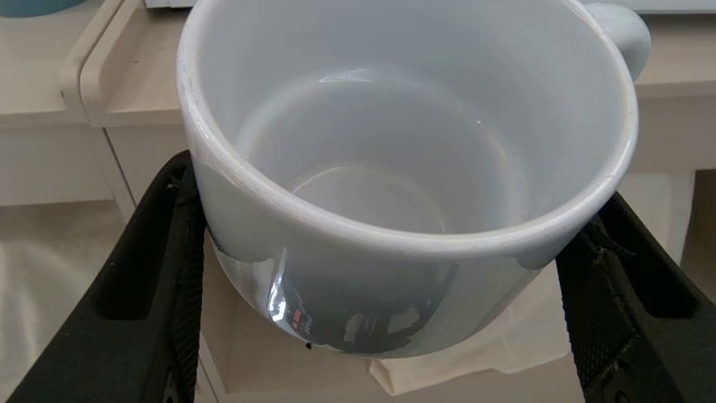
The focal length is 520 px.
(1) Compute the depth of the cup seen at column 408, row 164 in camera coordinates. Measure in m. Just the number.
Solution: 0.140
(2) Work out which of the spot at pixel column 48, row 39 and the spot at pixel column 55, row 306 is closer to the camera.
Solution: spot at pixel column 48, row 39
(3) What's the distance to the spot at pixel column 490, row 382 from the camera position? Measure in m. Just the number.
Solution: 0.751
(4) Find the distance between the spot at pixel column 29, row 222 and the camera. Measure in m. Just the number.
Solution: 0.656
(5) From where this photo was taken, how far away is the spot at pixel column 486, row 388? Measure in m. Just the number.
Solution: 0.755
